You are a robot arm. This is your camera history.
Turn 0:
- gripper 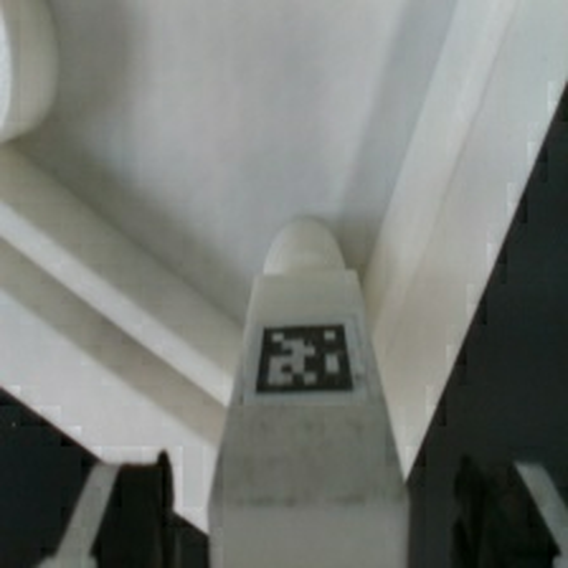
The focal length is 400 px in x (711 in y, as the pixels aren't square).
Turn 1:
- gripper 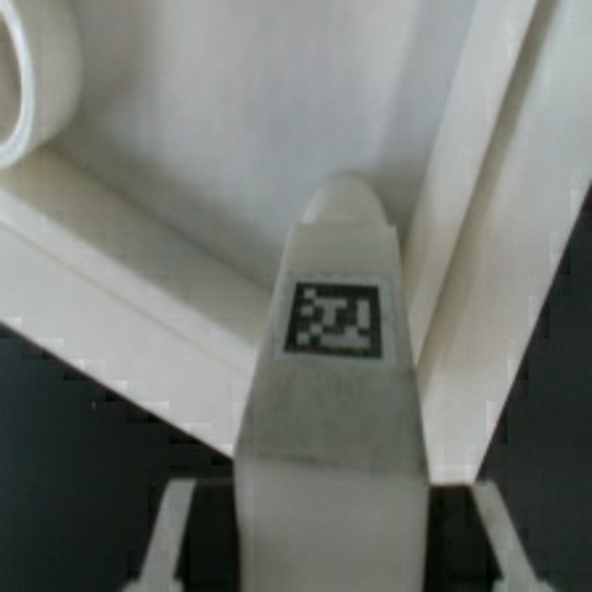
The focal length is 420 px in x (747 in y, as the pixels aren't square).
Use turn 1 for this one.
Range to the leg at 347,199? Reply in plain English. Approximately 13.6 cm.
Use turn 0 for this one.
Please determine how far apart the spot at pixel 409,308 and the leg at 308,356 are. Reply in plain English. Somewhere around 5.2 cm.
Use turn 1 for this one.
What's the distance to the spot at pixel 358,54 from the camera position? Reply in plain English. That's 13.4 cm.
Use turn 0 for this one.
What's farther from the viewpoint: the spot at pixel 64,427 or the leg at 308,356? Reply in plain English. I'd go with the spot at pixel 64,427.
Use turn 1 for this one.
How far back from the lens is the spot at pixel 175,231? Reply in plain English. Close to 15.4 cm.
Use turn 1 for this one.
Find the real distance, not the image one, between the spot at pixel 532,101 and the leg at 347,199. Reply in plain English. Straight line: 5.3 cm.
